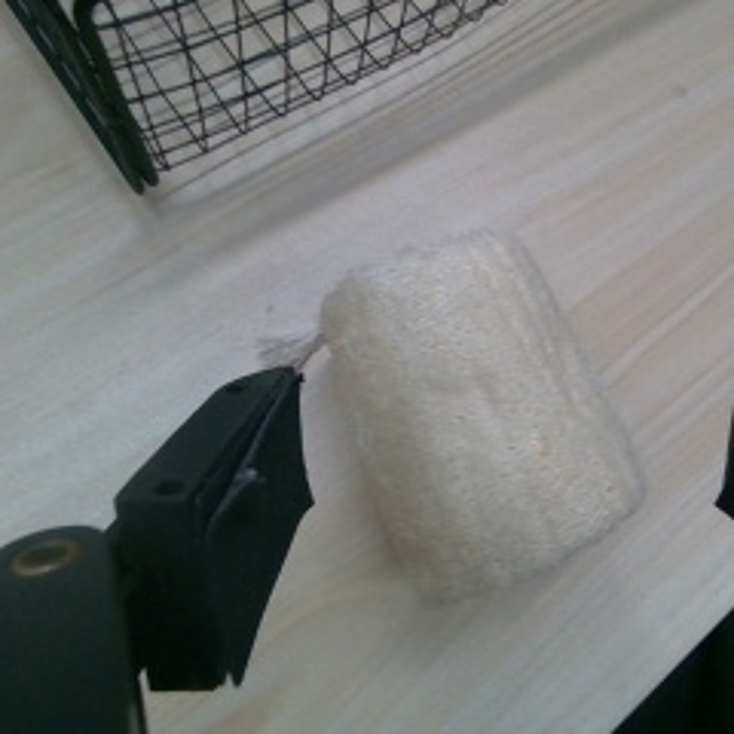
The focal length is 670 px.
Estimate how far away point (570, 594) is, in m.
0.20
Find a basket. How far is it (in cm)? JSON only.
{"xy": [178, 71], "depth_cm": 20.6}
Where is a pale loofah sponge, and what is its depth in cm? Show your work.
Position in the image: (490, 435)
Edges: (416, 249), (541, 571)
Size in pixels = √((541 − 416)² + (571 − 249)²) = 345 px
Actual size ≈ 7.6 cm
Depth = focal length × actual size / size in pixels = 670 × 7.6 / 345 = 14.8 cm
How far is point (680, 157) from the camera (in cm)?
24.5
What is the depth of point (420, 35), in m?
0.23
